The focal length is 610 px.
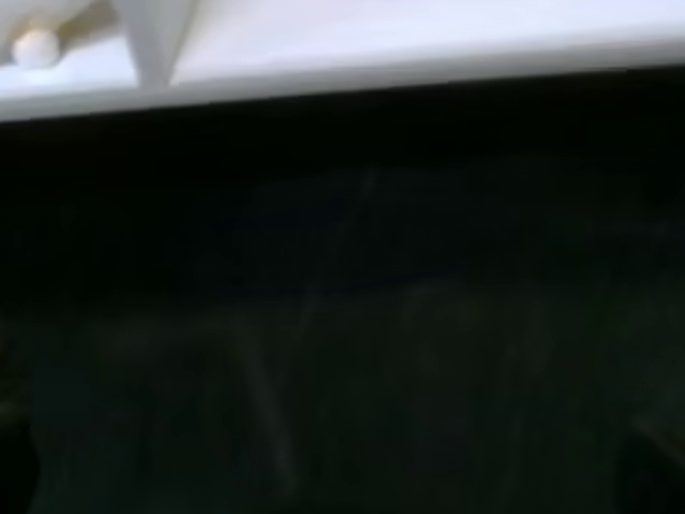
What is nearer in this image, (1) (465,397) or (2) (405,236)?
(1) (465,397)

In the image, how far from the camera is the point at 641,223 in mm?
291

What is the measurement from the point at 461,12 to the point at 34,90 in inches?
7.96

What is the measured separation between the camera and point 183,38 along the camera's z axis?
295 millimetres

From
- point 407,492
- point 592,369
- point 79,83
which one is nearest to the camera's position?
point 407,492

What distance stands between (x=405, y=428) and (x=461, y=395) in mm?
26

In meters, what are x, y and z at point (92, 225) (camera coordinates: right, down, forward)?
(-0.136, -0.017, 0.328)

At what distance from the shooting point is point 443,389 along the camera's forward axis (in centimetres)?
24.5

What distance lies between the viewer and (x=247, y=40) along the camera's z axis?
28.9 centimetres

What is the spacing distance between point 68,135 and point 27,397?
0.617ft

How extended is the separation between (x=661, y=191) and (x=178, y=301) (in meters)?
0.242

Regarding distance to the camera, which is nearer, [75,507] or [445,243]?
[75,507]

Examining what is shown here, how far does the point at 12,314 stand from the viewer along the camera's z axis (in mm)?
292

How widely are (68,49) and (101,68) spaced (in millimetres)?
32

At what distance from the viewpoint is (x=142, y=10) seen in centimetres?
24.9

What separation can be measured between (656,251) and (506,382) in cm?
9.9

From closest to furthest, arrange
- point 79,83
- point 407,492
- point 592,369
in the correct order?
1. point 407,492
2. point 592,369
3. point 79,83

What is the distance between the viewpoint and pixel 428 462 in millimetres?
226

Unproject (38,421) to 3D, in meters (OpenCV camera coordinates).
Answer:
(-0.127, 0.068, 0.252)

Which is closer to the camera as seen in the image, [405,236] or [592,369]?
[592,369]

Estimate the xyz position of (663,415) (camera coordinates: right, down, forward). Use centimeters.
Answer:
(11.8, 5.8, 22.8)

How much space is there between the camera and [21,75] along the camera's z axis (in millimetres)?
282

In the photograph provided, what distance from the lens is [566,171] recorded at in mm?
318
